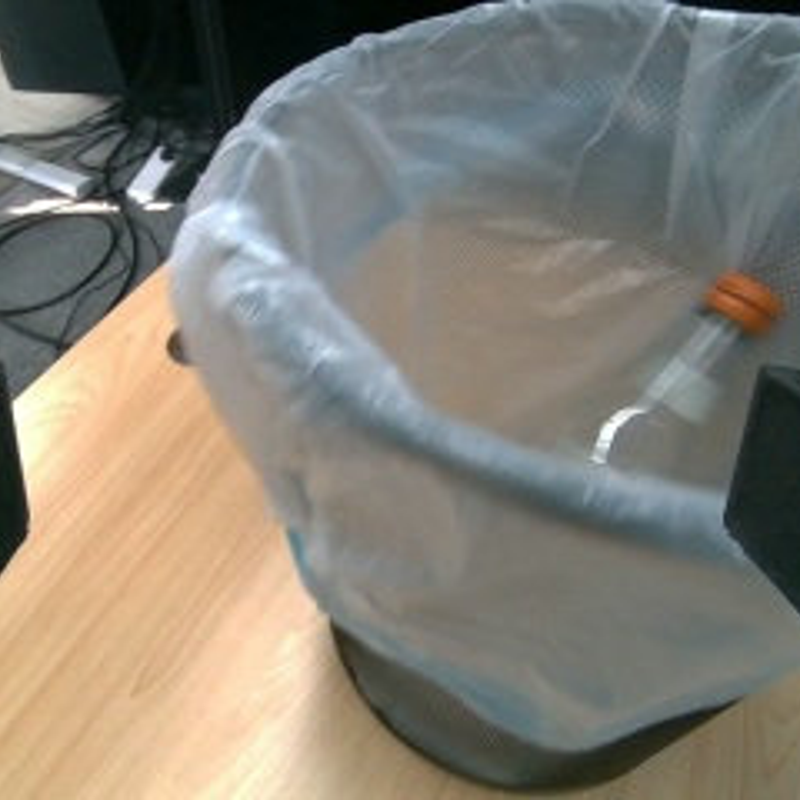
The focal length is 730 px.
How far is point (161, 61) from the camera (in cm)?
196.2
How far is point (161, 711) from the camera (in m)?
0.37
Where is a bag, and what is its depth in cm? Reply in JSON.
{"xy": [625, 265], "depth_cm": 31.3}
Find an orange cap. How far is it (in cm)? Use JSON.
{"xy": [741, 305], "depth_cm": 28.6}
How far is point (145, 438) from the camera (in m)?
0.49
